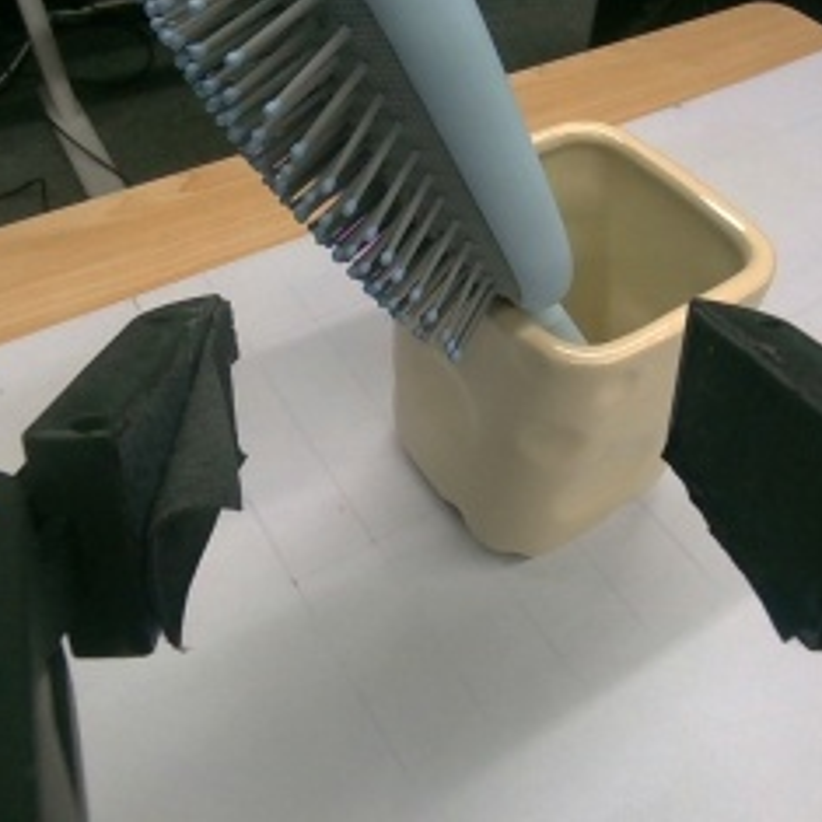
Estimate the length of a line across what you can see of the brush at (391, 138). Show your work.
True size ≈ 4.3 cm
Edge pixels: (287, 205), (502, 68)
Apparent size = √((502 − 287)² + (205 − 68)²) = 255 px
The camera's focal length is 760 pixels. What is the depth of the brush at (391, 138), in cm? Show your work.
Depth = focal length × true size ÷ apparent size = 760 × 4.3 ÷ 255 = 12.8 cm
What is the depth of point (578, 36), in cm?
173.0
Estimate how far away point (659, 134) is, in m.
0.421
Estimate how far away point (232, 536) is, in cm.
26.1
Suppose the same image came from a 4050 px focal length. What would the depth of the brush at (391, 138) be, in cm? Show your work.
Depth = focal length × true size ÷ apparent size = 4050 × 4.3 ÷ 255 = 68.3 cm
